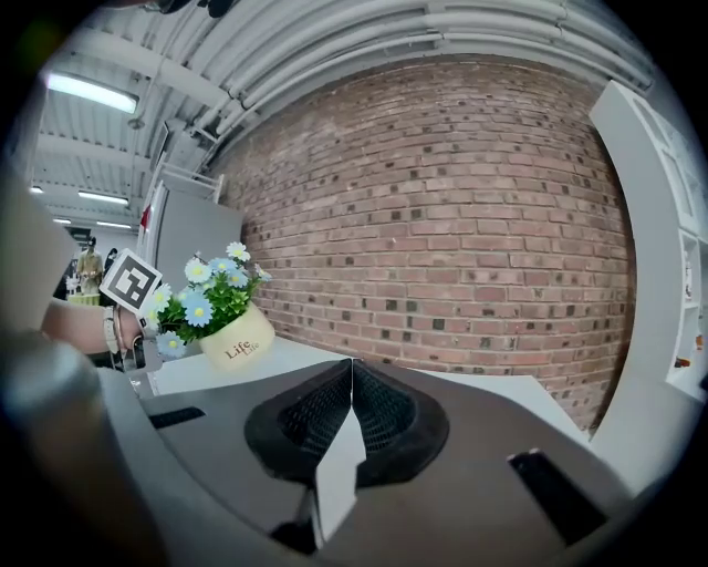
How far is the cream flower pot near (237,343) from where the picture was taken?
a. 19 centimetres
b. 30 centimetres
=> a. 19 centimetres
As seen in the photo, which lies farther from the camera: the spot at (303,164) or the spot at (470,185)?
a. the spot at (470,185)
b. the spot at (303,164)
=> b. the spot at (303,164)
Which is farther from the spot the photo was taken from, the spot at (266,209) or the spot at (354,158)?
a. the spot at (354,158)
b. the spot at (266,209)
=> b. the spot at (266,209)
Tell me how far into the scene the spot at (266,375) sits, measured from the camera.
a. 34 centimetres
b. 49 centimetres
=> b. 49 centimetres
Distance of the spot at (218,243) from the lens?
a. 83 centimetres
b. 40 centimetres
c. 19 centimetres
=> a. 83 centimetres
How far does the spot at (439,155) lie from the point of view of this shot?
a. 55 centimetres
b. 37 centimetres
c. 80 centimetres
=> a. 55 centimetres
